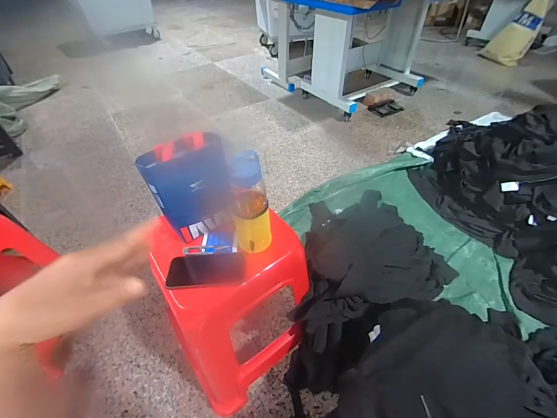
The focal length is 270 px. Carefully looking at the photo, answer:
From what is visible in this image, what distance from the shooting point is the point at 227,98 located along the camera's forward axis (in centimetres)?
214.6

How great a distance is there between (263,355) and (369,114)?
1704mm

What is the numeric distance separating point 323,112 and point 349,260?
4.834 feet

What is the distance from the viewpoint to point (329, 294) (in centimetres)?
67.7

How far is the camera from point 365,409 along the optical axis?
1.504ft

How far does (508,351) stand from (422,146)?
1341mm

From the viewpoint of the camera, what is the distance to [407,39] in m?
1.84

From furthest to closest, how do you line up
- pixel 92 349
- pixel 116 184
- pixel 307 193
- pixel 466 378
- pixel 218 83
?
pixel 218 83, pixel 116 184, pixel 307 193, pixel 92 349, pixel 466 378

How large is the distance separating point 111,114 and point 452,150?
228.2 cm

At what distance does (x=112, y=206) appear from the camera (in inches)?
54.31

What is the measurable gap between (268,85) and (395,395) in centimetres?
232.2

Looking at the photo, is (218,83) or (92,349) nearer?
(92,349)

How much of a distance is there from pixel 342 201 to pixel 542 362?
0.87 m

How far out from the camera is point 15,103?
6.646 feet

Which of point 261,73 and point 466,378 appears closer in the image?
point 466,378

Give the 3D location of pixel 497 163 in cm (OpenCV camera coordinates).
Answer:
(89.0, -18.5, 109.3)

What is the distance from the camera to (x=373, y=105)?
73.84 inches

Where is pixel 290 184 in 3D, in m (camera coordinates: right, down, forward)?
(0.063, -0.131, 1.453)

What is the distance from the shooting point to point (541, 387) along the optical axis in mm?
419

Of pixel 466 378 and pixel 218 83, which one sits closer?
pixel 466 378

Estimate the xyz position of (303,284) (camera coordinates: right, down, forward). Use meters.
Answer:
(0.066, 0.197, 0.700)

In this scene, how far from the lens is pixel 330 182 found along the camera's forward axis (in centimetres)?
134.3

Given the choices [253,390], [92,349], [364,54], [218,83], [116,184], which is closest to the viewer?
[253,390]
